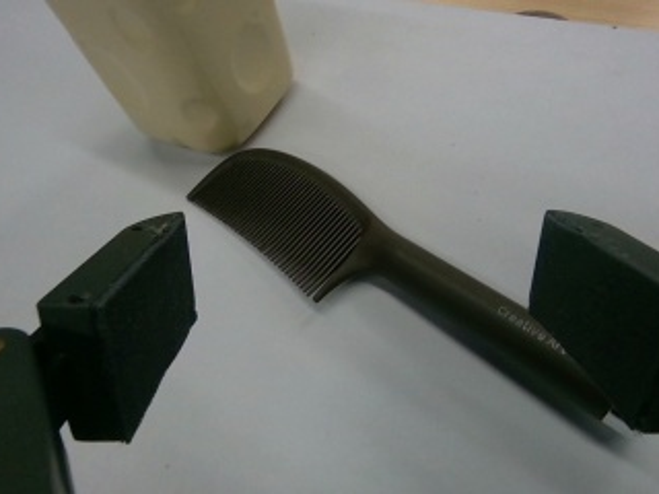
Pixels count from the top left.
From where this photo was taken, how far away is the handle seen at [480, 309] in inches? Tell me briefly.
Somewhere near 6.2 inches.

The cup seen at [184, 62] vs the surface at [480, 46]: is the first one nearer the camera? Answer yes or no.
yes

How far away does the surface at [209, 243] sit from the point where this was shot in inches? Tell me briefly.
I'd say 8.7 inches.

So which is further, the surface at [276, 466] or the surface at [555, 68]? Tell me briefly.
The surface at [555, 68] is the farther one.

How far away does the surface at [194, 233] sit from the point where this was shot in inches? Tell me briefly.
Approximately 8.9 inches.

